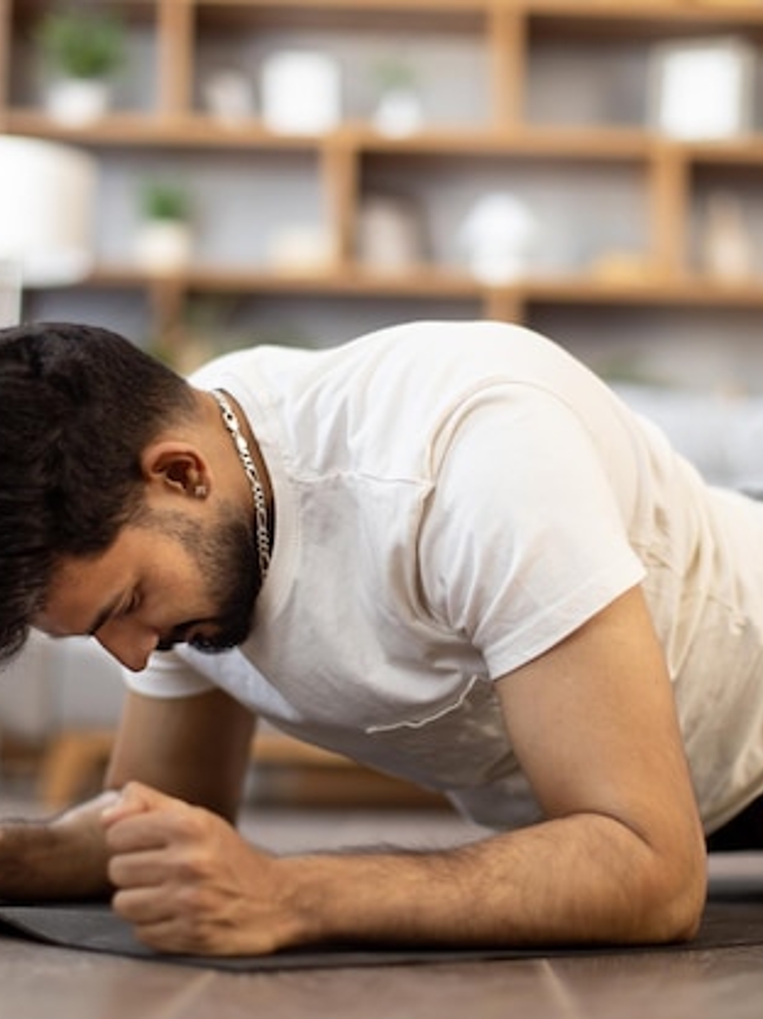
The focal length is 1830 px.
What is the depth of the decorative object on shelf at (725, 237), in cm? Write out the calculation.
Edges: (726, 192), (726, 282)
True size ~ 25.9 cm
Size in pixels = 282 - 192 = 90 px
Distance from the camera = focal length * true size / size in pixels = 1830 * 25.9 / 90 = 526.6 cm
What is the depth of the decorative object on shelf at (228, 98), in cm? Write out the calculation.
Edges: (228, 68), (228, 123)
True size ~ 15.5 cm
Size in pixels = 123 - 68 = 55 px
Distance from the camera = focal length * true size / size in pixels = 1830 * 15.5 / 55 = 515.7 cm
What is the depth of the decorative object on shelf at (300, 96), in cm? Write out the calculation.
Edges: (299, 50), (299, 132)
True size ~ 22.9 cm
Size in pixels = 132 - 50 = 82 px
Distance from the camera = focal length * true size / size in pixels = 1830 * 22.9 / 82 = 511.1 cm
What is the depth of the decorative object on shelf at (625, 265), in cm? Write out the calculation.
Edges: (590, 266), (652, 270)
True size ~ 17.5 cm
Size in pixels = sqrt((652 - 590)**2 + (270 - 266)**2) = 62 px
Distance from the camera = focal length * true size / size in pixels = 1830 * 17.5 / 62 = 516.5 cm
